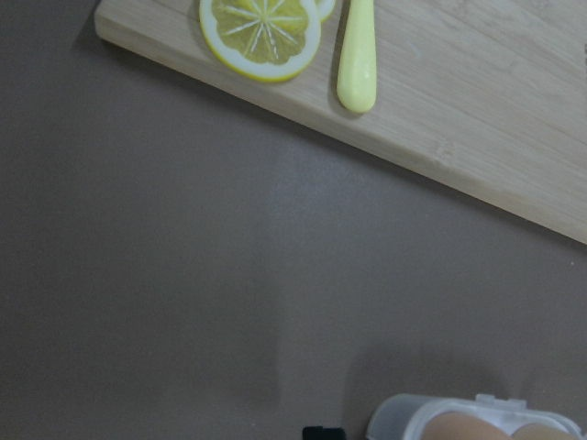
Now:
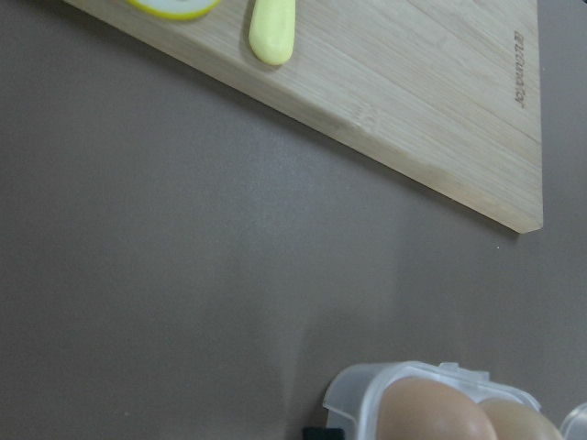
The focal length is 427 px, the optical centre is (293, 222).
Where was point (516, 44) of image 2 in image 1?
[585, 58]
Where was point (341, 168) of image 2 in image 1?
[420, 198]
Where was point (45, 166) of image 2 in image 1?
[176, 219]
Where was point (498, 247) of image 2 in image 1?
[572, 263]
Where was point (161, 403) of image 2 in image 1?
[279, 418]
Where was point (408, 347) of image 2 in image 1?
[488, 364]
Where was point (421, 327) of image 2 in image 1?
[499, 345]
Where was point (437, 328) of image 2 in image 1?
[514, 345]
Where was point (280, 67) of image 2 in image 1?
[364, 113]
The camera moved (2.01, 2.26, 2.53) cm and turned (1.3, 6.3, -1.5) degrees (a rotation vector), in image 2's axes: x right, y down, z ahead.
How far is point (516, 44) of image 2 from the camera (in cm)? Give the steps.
Match in image 1: (585, 58)
Lens distortion: small
With the camera's turn undone = (585, 58) rotated by (-1.3, -6.3, 1.5) degrees = (522, 86)
Parallax in y = 86 - 44 = 42 px
Pixels from centre = 86 - 222 = -136 px
Depth = (focal length × move down - pixels from centre × move ahead) / parallax = (427 × 2.26 - (-136) × 2.53) / 42 = (965.02 - (-344.08)) / 42 = 1309.1 / 42 = 31.2 cm
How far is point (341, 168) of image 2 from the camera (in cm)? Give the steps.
Match in image 1: (420, 198)
Lens distortion: small
With the camera's turn undone = (420, 198) rotated by (-1.3, -6.3, 1.5) degrees = (371, 211)
Parallax in y = 211 - 168 = 43 px
Pixels from centre = 211 - 222 = -11 px
Depth = (focal length × move down - pixels from centre × move ahead) / parallax = (427 × 2.26 - (-11) × 2.53) / 43 = (965.02 - (-27.83)) / 43 = 992.85 / 43 = 23.1 cm
